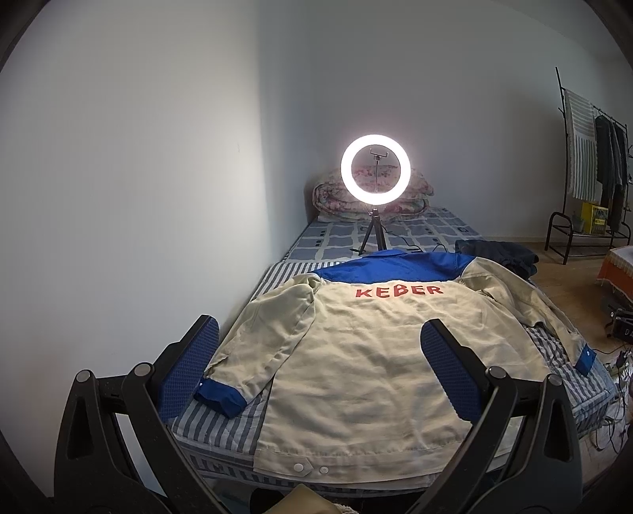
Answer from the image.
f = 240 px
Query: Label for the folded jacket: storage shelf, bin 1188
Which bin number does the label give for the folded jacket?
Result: Bin 1188
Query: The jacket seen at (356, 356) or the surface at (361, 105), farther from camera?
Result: the surface at (361, 105)
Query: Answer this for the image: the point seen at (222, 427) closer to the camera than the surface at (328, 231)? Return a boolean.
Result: true
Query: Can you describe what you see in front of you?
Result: A cream and blue jacket with red lettering is spread out on a bed with striped and patterned bedding. Behind it, a lit ring light stands on a small tripod in front of a folded floral quilt. A black rack with clothes hanging on it stands against the wall on the right.
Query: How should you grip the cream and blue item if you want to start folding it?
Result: Pinch the fabric gently at a sleeve cuff.
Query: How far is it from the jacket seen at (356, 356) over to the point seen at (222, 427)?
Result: about 0.31 m
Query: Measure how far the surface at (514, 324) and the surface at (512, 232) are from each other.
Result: about 1.87 m
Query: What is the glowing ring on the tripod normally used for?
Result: It gives even lighting for taking photos or recording video.
